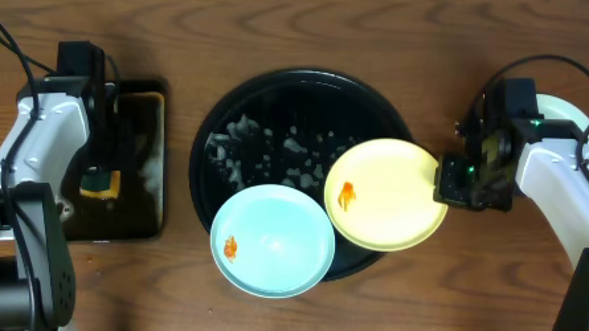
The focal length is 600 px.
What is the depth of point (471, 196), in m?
0.789
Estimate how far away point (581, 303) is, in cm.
46.3
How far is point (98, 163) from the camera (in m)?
0.836
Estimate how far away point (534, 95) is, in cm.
70.1
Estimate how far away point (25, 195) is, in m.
0.486
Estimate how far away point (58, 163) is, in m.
0.588
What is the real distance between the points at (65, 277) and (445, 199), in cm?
50.4
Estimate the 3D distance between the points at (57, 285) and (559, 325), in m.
0.418
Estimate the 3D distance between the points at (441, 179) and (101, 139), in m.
0.446
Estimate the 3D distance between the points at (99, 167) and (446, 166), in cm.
47.2
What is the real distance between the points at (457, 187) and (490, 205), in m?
0.050
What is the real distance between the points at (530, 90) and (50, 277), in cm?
56.2
